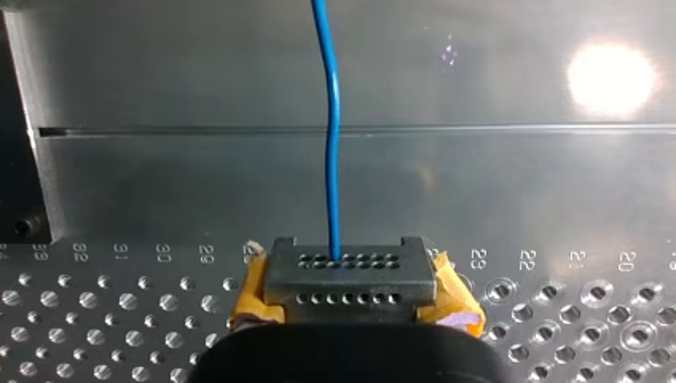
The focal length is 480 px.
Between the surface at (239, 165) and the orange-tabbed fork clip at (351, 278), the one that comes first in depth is the orange-tabbed fork clip at (351, 278).
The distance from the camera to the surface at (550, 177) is 19.2 cm.
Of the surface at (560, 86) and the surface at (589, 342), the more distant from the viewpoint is the surface at (589, 342).
